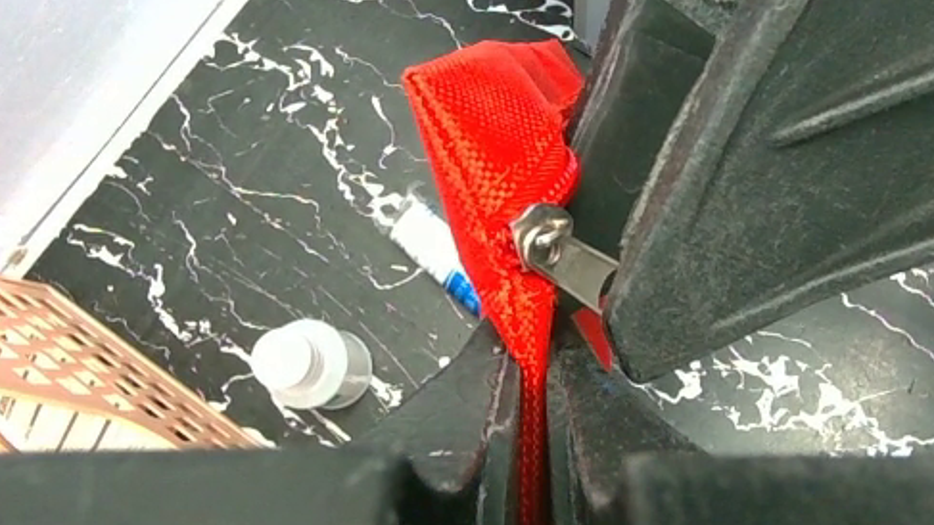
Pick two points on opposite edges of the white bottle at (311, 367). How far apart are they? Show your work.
Physical span ≈ 4.4 cm
Opposite edges: (309, 406), (314, 320)
Span in pixels = √((314 - 309)² + (406 - 320)²) = 86 px
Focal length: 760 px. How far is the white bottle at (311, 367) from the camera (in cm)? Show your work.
Depth = focal length × physical span / span in pixels = 760 × 4.4 / 86 = 38.9 cm
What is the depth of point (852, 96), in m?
0.098
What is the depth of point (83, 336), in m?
0.434
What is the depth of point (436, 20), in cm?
50.7
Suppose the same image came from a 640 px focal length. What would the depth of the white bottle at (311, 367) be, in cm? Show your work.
Depth = focal length × physical span / span in pixels = 640 × 4.4 / 86 = 32.7 cm
